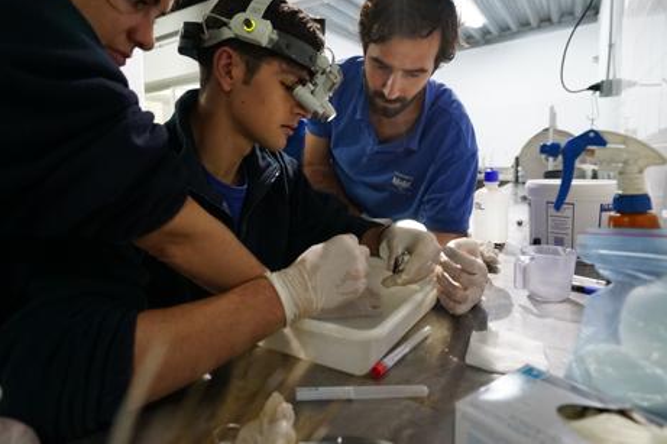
1. For this image, determine the depth of the white latex glove at (x=321, y=278). Report lengths in centimeters.
Seen from the camera, the white latex glove at (x=321, y=278) lies at a depth of 73.2 centimeters.
2. Give me the range from the camera to the red marker pen. Report lengths in centimeters.
The red marker pen has a depth from the camera of 70.5 centimeters.
3. From where this photo was taken, how far away is the white cup? Report lengths in centimeters.
The white cup sits 93.6 centimeters from the camera.
4. Is the gap between the camera and the surface at (x=217, y=38) smaller than 200 centimeters? Yes or no?
yes
5. delta depth the surface at (x=107, y=271) vs the surface at (x=52, y=65)? Report lengths in centimeters.
The extra depth of the surface at (x=107, y=271) over the surface at (x=52, y=65) is 11.4 centimeters.
6. I want to know how far the surface at (x=365, y=126) is from the camera. Report lengths in centimeters.
By my estimate, the surface at (x=365, y=126) is 138.4 centimeters from the camera.
